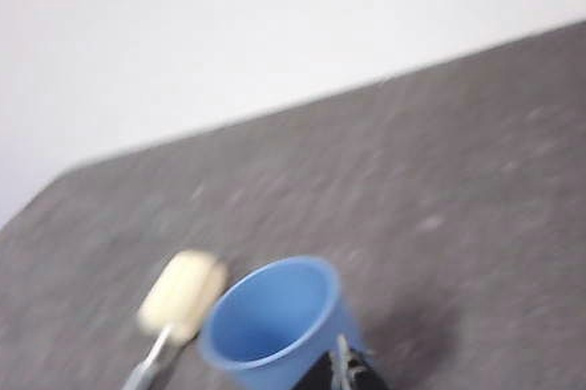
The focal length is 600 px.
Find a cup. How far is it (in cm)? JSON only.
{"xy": [271, 320], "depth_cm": 38.1}
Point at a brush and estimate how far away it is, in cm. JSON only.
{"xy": [165, 320], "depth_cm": 50.4}
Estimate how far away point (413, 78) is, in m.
0.745
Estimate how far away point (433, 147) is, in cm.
60.0
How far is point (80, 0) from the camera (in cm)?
82.7
